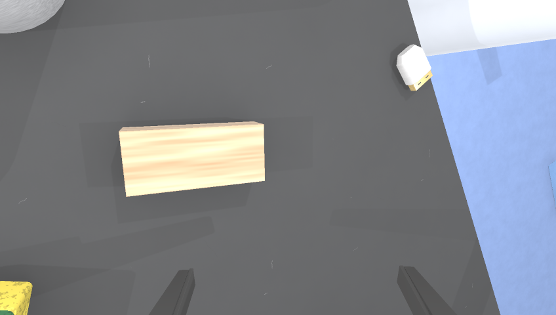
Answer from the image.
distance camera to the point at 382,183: 267 mm
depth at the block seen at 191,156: 185 mm
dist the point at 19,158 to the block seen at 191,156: 92 mm
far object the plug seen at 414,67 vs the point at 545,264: the point at 545,264
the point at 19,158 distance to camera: 174 mm
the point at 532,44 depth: 1559 mm
